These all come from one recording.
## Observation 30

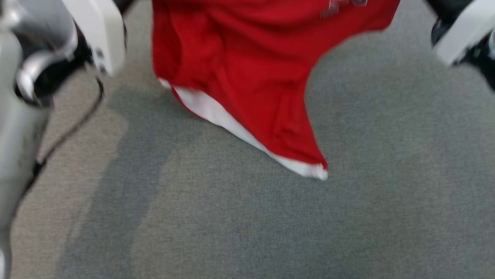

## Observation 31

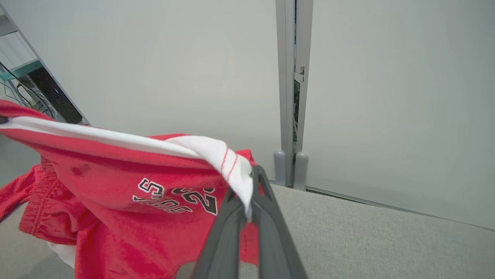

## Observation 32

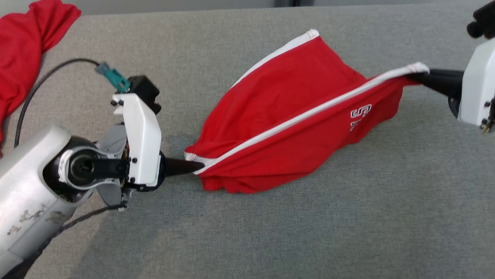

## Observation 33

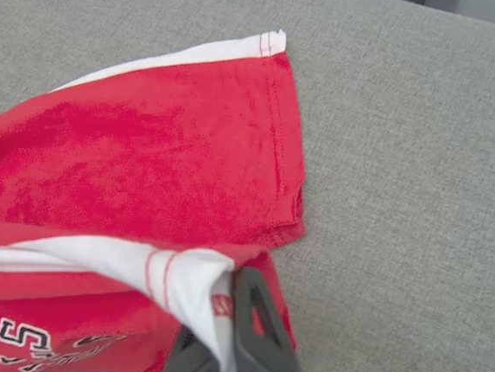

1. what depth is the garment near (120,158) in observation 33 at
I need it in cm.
~26.0cm.
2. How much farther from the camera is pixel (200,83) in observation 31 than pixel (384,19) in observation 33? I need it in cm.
24.4cm.
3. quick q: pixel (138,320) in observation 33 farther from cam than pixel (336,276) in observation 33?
No.
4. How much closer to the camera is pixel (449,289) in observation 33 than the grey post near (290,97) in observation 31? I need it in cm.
26.5cm.
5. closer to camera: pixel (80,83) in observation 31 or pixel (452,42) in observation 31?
Pixel (452,42) in observation 31.
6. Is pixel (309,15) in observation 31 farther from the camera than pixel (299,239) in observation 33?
Yes.
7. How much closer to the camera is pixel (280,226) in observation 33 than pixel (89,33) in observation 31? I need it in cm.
31.8cm.
